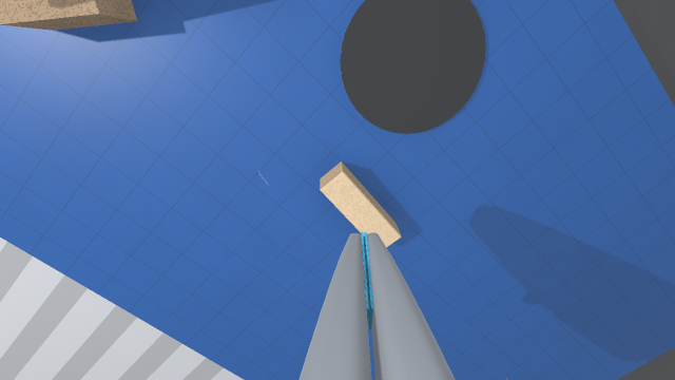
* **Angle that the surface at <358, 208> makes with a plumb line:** 90 degrees
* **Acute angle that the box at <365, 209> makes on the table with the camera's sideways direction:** 50 degrees
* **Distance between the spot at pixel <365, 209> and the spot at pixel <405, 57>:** 4.2 inches
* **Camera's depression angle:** 68 degrees
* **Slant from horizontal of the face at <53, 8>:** 0 degrees
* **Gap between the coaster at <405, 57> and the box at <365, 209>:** 1.4 inches
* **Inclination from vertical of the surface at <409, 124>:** 90 degrees
